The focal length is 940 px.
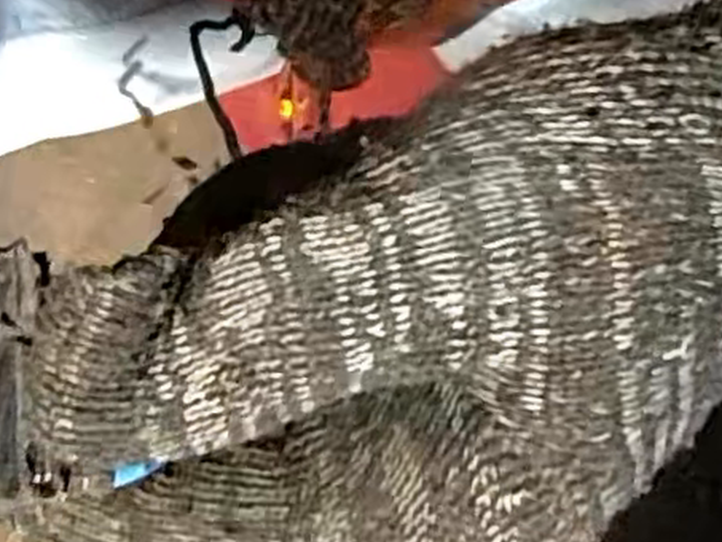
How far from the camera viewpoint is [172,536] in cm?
12.4

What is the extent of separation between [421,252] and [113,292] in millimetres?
39

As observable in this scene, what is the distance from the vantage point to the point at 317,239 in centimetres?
11.3

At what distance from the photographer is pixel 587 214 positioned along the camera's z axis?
114 millimetres

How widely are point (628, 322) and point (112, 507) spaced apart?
72 millimetres

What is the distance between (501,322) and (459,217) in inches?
0.55

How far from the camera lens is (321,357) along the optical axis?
11.4 cm

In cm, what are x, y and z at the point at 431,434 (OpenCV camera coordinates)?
(0.9, 2.1, 11.9)

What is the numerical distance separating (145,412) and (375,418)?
2.9 cm

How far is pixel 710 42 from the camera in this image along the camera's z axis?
0.415 feet

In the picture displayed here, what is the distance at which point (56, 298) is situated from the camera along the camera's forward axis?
11.4 cm

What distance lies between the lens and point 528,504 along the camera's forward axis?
0.385 feet

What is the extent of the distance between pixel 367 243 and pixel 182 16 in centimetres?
32.3

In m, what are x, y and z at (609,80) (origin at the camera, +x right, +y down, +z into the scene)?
(0.031, -0.024, 0.120)

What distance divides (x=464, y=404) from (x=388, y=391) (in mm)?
10

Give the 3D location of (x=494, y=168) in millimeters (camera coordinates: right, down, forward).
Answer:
(16, -12, 113)

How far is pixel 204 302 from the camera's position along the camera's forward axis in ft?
0.371

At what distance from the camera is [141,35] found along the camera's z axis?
401 mm
